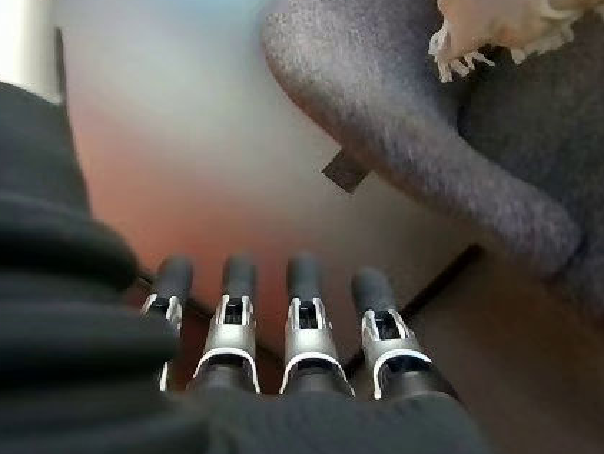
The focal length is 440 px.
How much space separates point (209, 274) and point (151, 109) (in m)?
0.403

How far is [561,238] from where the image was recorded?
1.599ft

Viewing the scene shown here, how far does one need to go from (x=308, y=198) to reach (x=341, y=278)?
22.7cm

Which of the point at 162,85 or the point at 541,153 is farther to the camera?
the point at 162,85

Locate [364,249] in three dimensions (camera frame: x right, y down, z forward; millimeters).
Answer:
(143, 50, 1094)

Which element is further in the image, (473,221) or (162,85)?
(162,85)

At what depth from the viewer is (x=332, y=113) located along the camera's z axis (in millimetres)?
545

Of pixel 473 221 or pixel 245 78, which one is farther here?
pixel 245 78

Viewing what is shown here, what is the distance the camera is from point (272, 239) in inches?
40.99

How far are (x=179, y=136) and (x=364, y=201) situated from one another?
1.437 feet

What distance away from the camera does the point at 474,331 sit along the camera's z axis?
1040 millimetres

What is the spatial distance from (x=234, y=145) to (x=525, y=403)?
2.298ft

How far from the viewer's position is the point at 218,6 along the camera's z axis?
807 millimetres

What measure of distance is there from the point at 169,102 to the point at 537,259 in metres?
0.684

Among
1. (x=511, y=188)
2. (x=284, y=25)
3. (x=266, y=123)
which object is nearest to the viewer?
(x=511, y=188)

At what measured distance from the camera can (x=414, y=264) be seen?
1.133 meters

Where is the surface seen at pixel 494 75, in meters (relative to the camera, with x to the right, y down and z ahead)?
(0.325, -0.262, 0.788)

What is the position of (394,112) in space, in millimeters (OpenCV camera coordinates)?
(106, -134, 523)

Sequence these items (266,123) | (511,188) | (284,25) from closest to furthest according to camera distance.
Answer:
(511,188)
(284,25)
(266,123)

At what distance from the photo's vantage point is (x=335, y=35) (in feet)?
2.136

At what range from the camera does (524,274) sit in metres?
0.511

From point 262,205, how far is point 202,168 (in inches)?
6.28

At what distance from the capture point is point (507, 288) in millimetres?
1046
